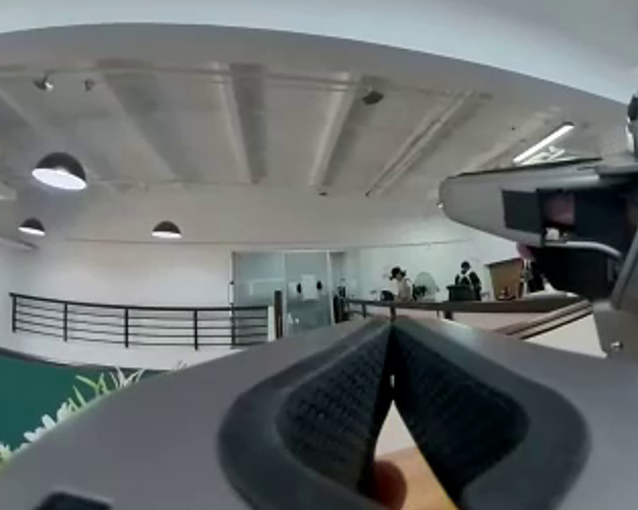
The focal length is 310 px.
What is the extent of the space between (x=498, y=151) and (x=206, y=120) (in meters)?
5.000

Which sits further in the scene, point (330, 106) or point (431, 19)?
point (330, 106)

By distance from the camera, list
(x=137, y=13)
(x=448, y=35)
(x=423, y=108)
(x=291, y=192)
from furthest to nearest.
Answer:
(x=291, y=192), (x=423, y=108), (x=448, y=35), (x=137, y=13)

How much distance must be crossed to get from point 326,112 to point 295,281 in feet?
13.663

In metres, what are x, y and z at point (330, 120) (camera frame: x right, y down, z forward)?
(0.119, -1.948, 4.217)

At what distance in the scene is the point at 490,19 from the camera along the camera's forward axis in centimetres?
113.6

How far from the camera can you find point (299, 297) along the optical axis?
23.795 feet

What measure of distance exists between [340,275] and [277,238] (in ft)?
5.487

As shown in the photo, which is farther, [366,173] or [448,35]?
[366,173]

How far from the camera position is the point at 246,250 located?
7101 millimetres

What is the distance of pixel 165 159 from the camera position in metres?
5.346

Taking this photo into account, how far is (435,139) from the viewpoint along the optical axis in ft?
14.361

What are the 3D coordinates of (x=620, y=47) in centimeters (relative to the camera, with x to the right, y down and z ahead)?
(245.8, -156.6, 135.8)

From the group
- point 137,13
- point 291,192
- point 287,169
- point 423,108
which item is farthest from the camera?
point 291,192

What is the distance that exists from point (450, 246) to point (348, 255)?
2.305 meters

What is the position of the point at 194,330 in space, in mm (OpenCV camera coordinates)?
(-2643, 1646, 6705)

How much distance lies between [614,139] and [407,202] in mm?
4479

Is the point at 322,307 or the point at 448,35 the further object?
the point at 322,307

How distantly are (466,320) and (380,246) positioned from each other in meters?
4.493

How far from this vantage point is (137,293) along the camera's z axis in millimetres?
6597

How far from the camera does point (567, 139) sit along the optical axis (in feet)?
11.379

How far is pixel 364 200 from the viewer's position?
7080 millimetres

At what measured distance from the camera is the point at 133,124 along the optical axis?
13.662 ft
